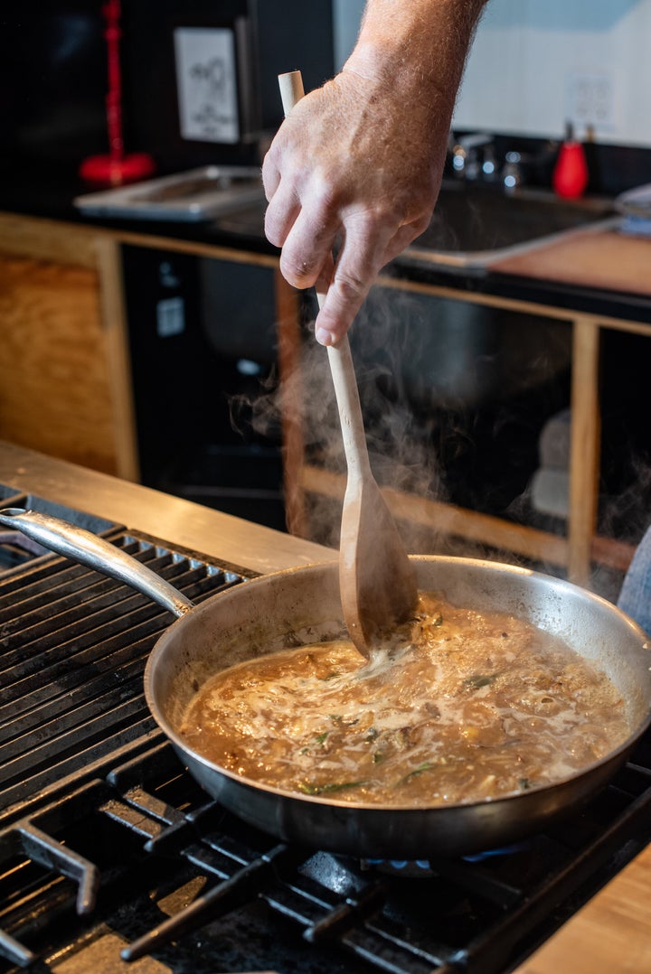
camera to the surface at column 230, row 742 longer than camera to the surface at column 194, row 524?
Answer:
No.
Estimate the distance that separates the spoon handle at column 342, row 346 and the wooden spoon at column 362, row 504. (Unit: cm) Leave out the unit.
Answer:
8.6
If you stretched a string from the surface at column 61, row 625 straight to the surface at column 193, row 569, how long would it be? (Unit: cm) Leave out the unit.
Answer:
8.9
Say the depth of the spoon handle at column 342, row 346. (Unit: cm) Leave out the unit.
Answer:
100.6
